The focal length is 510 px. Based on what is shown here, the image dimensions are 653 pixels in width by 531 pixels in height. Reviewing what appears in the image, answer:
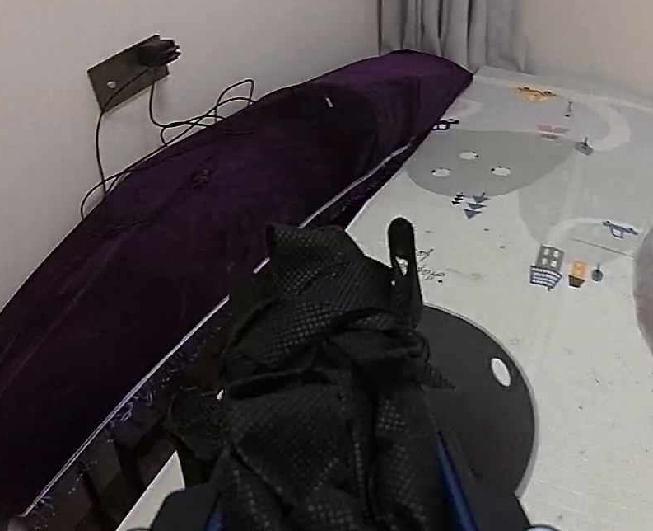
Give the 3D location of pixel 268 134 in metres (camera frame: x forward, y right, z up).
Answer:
(0.928, -0.110, 0.247)

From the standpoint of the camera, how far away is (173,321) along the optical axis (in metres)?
0.710

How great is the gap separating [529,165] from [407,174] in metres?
0.277

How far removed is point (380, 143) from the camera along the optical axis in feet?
3.526

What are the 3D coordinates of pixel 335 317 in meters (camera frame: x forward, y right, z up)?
(0.121, 0.002, -0.012)

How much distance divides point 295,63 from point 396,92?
28.2 cm

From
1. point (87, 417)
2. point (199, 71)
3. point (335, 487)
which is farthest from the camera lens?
point (199, 71)

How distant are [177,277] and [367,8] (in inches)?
44.90

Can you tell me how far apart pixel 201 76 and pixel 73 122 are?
0.312 m

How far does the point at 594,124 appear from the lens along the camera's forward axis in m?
1.178

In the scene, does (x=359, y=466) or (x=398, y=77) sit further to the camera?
(x=398, y=77)

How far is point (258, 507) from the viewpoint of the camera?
8.0 centimetres

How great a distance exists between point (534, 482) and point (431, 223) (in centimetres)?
51.8

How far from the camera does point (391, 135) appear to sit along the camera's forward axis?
1.101 meters

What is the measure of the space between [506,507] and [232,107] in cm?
104.1

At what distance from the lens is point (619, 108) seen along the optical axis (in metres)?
1.253

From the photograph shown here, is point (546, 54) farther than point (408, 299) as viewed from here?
Yes

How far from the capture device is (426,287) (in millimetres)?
805

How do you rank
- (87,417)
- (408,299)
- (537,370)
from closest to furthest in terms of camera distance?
(408,299), (87,417), (537,370)

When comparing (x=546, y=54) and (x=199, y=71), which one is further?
(x=546, y=54)

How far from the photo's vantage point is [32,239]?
0.742 m

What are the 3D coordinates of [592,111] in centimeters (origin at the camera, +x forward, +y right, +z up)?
(123.9, 74.0, 45.2)

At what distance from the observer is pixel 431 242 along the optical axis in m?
0.885
